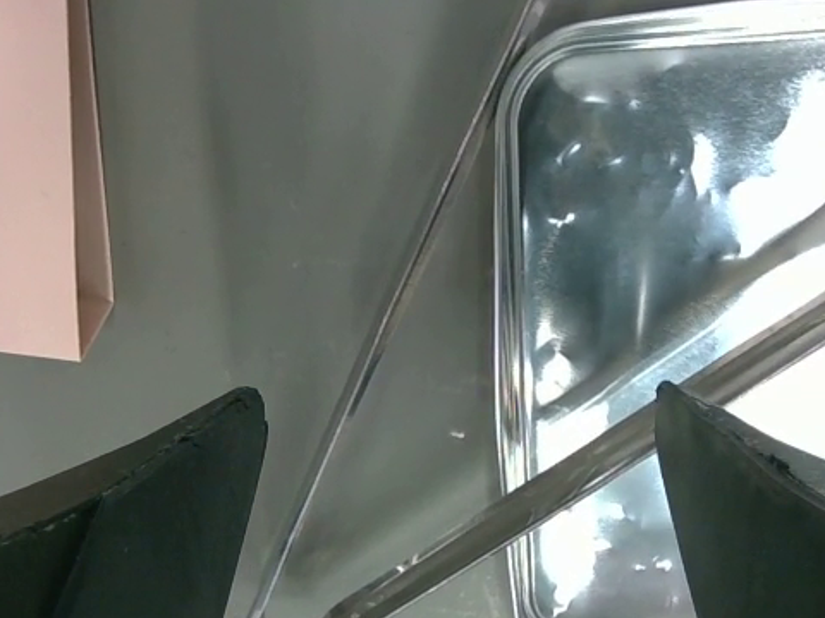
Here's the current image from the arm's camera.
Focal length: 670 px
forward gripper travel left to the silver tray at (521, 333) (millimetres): 32
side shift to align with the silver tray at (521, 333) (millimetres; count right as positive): +17
